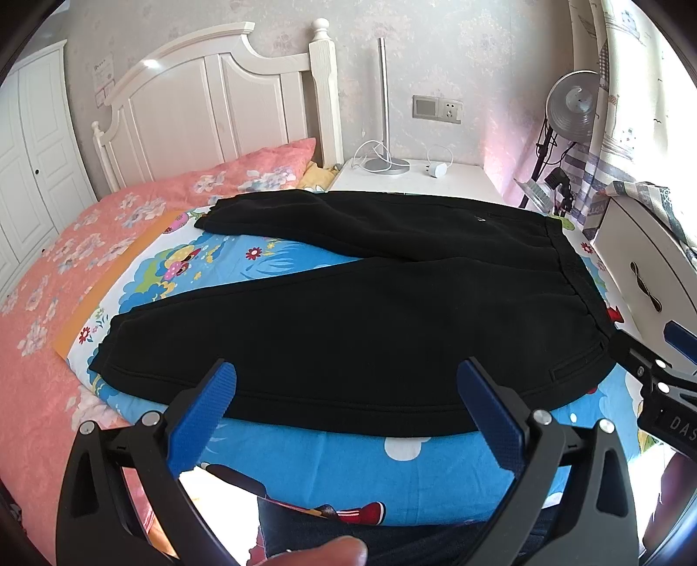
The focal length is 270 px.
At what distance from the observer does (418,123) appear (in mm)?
813

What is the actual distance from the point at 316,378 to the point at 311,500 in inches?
5.40

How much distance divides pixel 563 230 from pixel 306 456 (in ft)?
2.285

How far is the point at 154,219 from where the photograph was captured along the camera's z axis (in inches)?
28.75

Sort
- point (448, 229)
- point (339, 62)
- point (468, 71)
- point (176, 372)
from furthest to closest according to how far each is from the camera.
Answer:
point (339, 62)
point (468, 71)
point (448, 229)
point (176, 372)

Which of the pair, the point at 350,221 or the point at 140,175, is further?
the point at 140,175

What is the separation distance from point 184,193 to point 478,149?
1.099m

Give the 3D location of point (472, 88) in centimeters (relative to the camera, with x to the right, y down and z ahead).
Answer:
(43.3, -68.5, 66.2)

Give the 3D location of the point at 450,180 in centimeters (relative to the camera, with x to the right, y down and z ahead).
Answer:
(32.4, -33.4, 75.4)

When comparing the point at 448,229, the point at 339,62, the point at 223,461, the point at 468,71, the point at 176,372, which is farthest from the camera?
the point at 339,62

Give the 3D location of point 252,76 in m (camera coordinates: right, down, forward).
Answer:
(-0.349, -0.775, 0.721)

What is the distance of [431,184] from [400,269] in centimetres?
47.5

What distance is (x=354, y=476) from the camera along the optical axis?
0.696 feet

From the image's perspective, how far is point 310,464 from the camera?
22.3 cm

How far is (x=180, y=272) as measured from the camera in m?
0.486

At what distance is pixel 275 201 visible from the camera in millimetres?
576

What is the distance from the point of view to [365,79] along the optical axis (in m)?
0.729

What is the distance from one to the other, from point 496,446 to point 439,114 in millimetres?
1002

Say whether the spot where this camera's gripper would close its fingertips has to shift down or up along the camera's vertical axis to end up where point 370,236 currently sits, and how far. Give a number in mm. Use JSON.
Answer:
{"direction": "up", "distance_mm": 115}

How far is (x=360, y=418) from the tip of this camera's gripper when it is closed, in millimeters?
158

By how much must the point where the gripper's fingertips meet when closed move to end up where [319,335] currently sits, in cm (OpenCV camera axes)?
(-3.4, 2.5, 19.7)

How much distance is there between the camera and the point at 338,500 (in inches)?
7.71

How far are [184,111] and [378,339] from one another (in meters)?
1.237

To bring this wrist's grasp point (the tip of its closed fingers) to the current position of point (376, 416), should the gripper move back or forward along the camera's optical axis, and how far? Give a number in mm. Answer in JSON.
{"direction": "forward", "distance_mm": 122}

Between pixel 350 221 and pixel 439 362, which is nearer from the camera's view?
pixel 439 362

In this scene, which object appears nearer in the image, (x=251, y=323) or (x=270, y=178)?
(x=251, y=323)

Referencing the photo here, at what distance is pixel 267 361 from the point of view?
30.7 cm
